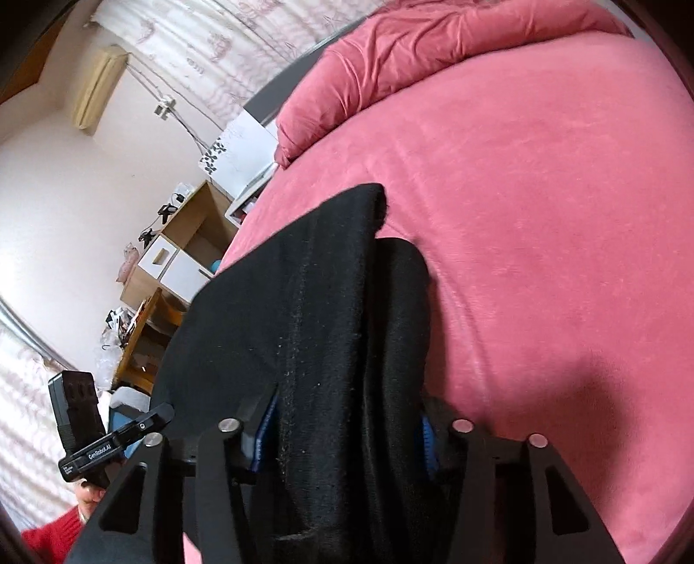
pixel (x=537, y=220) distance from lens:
12.0cm.
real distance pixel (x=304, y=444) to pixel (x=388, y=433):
2.9cm.
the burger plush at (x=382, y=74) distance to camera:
Not in the image.
